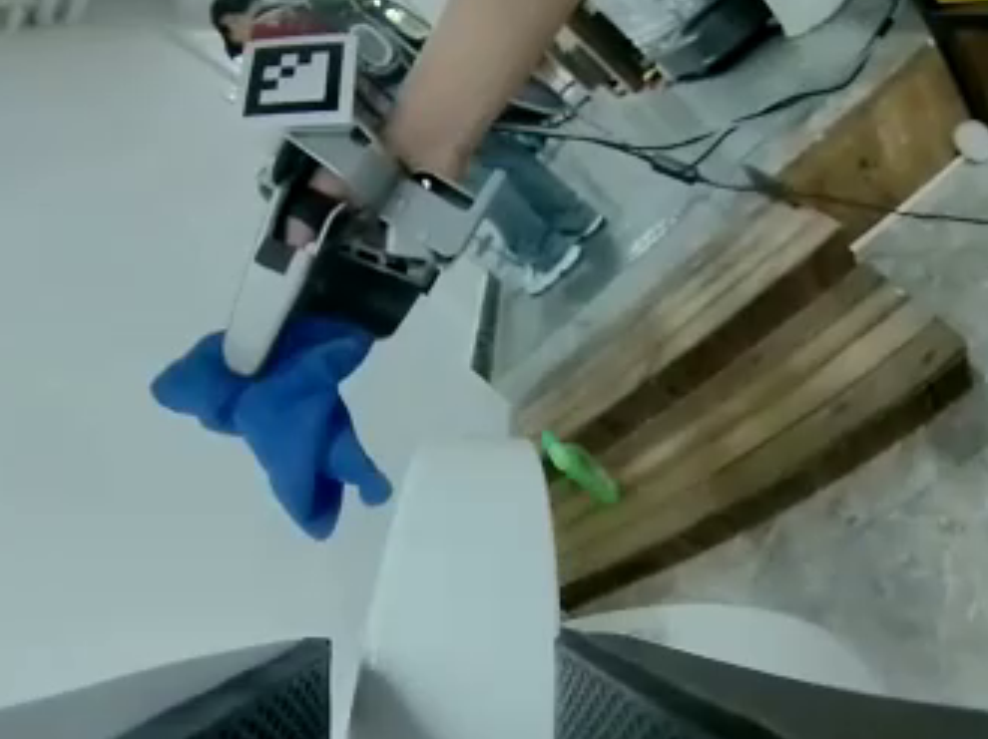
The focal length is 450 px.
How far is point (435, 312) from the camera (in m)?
1.594
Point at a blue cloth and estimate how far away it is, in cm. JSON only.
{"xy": [288, 414], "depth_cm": 24.0}
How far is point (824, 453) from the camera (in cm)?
65.8
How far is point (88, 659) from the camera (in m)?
0.462
